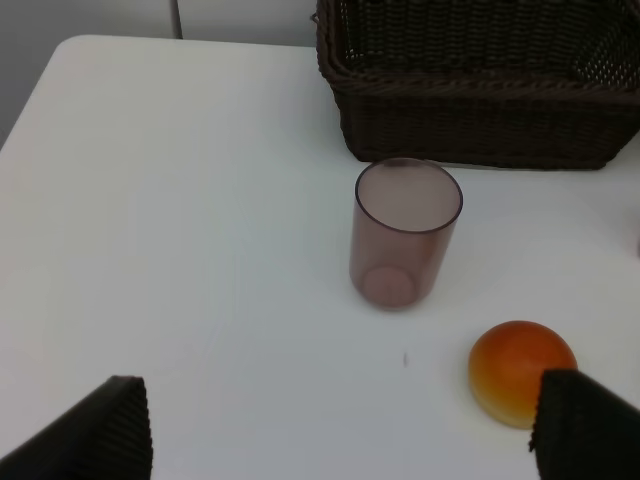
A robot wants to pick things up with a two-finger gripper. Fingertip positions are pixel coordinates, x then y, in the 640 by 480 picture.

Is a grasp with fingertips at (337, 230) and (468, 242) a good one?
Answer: Yes

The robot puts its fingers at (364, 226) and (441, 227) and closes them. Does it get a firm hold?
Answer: No

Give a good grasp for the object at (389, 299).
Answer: [[338, 209], [467, 237]]

